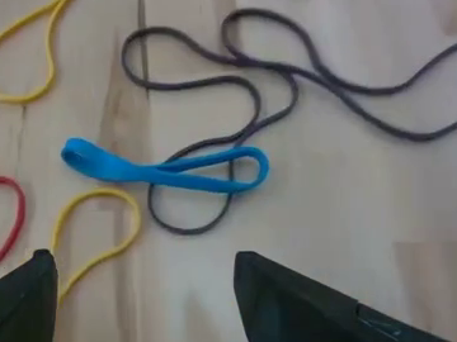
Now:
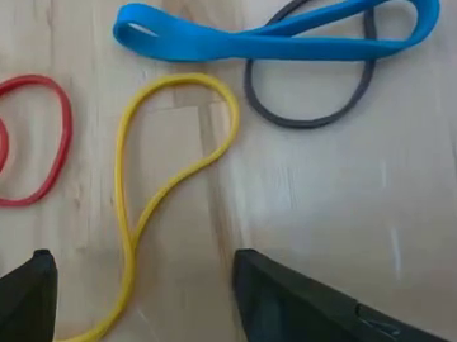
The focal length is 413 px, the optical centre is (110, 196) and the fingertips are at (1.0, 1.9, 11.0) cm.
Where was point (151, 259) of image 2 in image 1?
[69, 319]
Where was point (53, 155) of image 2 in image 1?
[7, 234]
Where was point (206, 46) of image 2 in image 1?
[122, 172]
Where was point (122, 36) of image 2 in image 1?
[67, 158]
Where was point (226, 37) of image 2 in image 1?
[136, 167]
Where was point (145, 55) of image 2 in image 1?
[81, 172]
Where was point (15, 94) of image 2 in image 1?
out of view
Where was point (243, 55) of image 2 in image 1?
[147, 180]
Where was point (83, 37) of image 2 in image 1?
[40, 155]
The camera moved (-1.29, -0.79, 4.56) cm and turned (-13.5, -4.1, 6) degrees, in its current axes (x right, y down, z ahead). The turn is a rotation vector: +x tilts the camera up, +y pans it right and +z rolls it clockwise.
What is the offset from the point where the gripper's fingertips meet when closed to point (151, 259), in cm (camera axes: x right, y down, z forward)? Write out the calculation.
In image 1: (69, 319)
Lens distortion: small
Corrected for the turn = (69, 319) rotated by (13.5, 4.1, -6) degrees = (107, 220)
Disparity in x = 107 - 151 = -44 px
Pixels from centre = 107 - 110 = -3 px
Depth = (focal length × move right - pixels from centre × move ahead) / disparity = (413 × (-1.29) - (-3) × 4.56) / (-44) = (-532.77 - (-13.68)) / (-44) = -519.09 / (-44) = 11.8 cm
Right of the camera = (x - centre x) × depth / focal length = (151 - 110) × 11.8 / 413 = 1.2 cm
Down from the camera = (y - centre y) × depth / focal length = (259 - 196) × 11.8 / 413 = 1.8 cm
Offset = (right, down, depth) - fingertips = (1.2, 1.8, 11.8) - (1.0, 1.9, 11.0) = (0.2, -0.1, 0.8) cm
Between the fingers? maybe
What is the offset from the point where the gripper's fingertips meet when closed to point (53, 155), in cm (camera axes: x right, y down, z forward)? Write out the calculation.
In image 1: (7, 234)
Lens distortion: small
Corrected for the turn = (7, 234) rotated by (13.5, 4.1, -6) degrees = (37, 145)
Disparity in x = 37 - 53 = -16 px
Pixels from centre = 37 - 110 = -73 px
Depth = (focal length × move right - pixels from centre × move ahead) / disparity = (413 × (-1.29) - (-73) × 4.56) / (-16) = (-532.77 - (-332.88)) / (-16) = -199.89 / (-16) = 12.5 cm
Right of the camera = (x - centre x) × depth / focal length = (53 - 110) × 12.5 / 413 = -1.7 cm
Down from the camera = (y - centre y) × depth / focal length = (155 - 196) × 12.5 / 413 = -1.2 cm
Offset = (right, down, depth) - fingertips = (-1.7, -1.2, 12.5) - (1.0, 1.9, 11.0) = (-2.7, -3.1, 1.5) cm
Between the fingers? no
